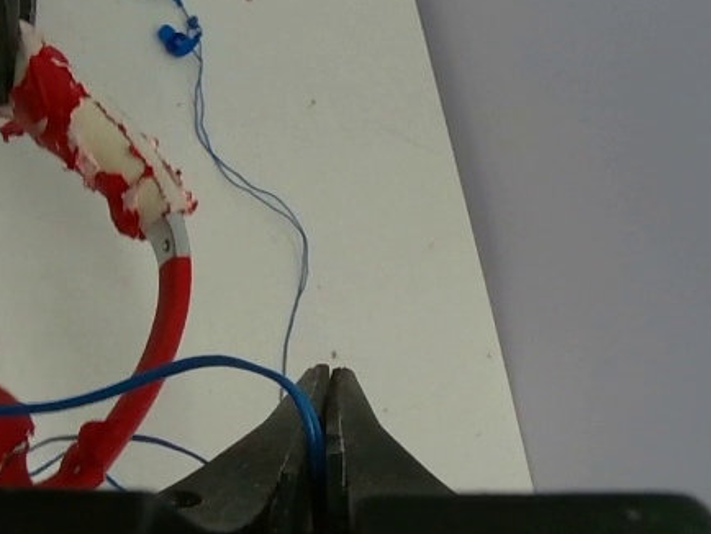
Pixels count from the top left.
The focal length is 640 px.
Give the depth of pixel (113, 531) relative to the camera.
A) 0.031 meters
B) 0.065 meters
A) 0.031 meters
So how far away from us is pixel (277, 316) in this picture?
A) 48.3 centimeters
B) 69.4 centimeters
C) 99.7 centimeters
A) 48.3 centimeters
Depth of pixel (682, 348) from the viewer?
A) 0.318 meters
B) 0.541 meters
B) 0.541 meters
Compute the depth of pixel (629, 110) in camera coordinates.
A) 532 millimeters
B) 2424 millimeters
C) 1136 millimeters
A) 532 millimeters
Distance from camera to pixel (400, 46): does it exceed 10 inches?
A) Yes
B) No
A) Yes
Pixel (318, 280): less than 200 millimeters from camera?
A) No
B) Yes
A) No
